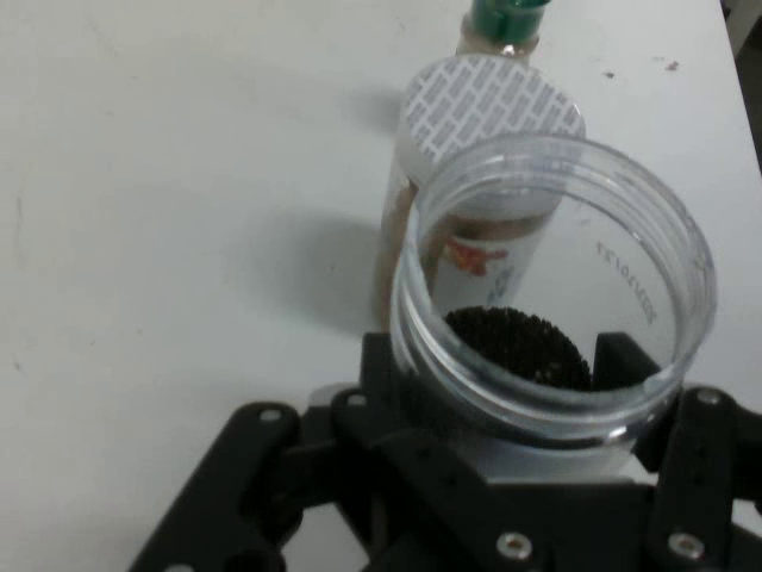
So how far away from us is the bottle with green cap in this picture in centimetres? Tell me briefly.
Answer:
Depth: 32.7 centimeters.
